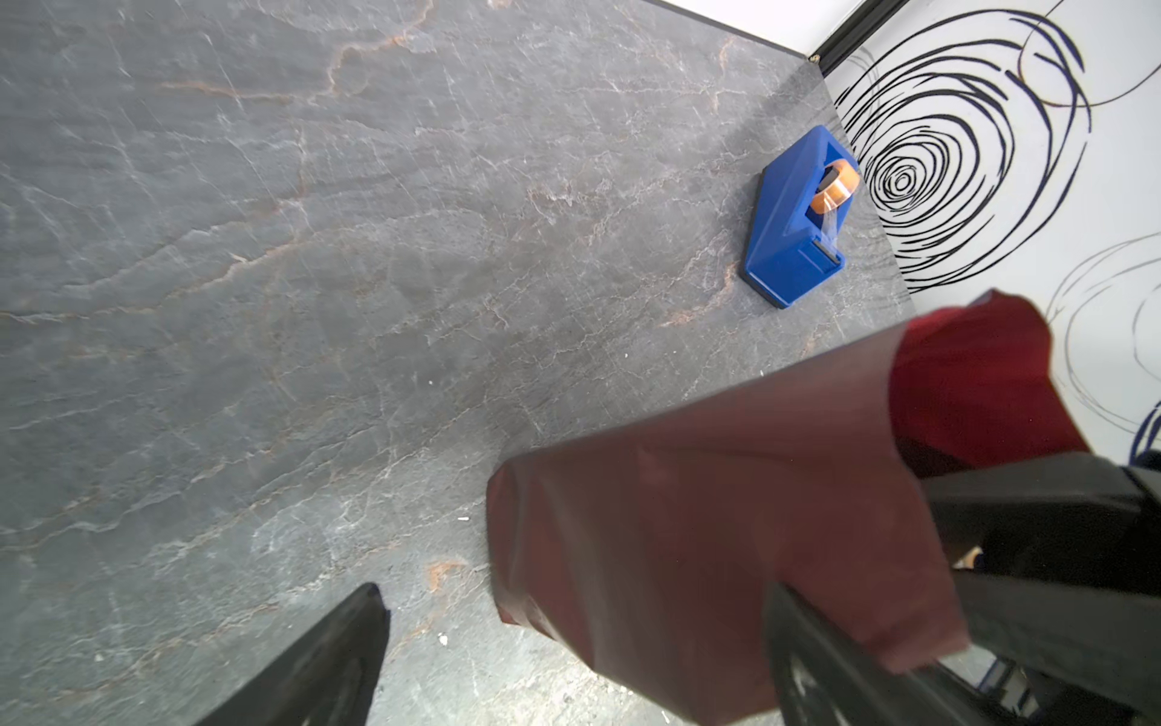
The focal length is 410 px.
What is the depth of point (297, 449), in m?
0.194
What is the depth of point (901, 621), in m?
0.078
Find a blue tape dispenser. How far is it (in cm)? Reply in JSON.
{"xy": [795, 219], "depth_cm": 35.4}
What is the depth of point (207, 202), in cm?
20.2
